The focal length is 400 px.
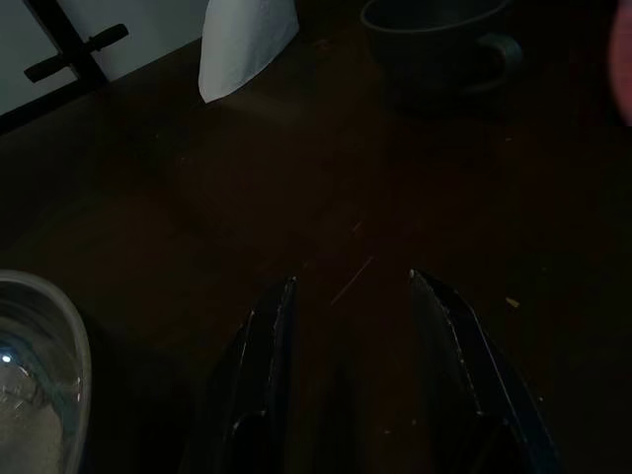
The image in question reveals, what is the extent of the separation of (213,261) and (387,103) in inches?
6.77

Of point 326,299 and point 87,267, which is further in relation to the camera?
point 87,267

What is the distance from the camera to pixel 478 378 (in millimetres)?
71

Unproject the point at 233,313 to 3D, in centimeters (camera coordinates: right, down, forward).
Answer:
(-4.4, 3.8, 20.4)

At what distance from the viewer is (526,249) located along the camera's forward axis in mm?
187

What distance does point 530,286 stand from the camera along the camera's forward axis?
0.174 m

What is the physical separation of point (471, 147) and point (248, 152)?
0.522 feet

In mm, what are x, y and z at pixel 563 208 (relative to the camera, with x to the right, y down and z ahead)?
(118, -14, 197)

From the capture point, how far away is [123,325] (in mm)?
214

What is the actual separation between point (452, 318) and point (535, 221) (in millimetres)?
139

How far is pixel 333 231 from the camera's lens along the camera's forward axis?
0.227 m

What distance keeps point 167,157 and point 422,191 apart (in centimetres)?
21.6

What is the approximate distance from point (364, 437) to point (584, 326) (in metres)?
0.095

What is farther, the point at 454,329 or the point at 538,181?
the point at 538,181

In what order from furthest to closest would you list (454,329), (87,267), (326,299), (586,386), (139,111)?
(139,111)
(87,267)
(326,299)
(586,386)
(454,329)

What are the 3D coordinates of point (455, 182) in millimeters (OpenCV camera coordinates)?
(75, -31, 227)

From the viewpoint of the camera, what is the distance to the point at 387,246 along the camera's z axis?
0.210m

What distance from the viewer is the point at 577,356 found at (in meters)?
0.150

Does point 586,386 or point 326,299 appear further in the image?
point 326,299

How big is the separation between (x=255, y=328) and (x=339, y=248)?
139 mm

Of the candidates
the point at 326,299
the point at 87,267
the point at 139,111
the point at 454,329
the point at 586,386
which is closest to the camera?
the point at 454,329

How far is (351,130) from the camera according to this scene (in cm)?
28.9

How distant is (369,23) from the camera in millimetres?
263
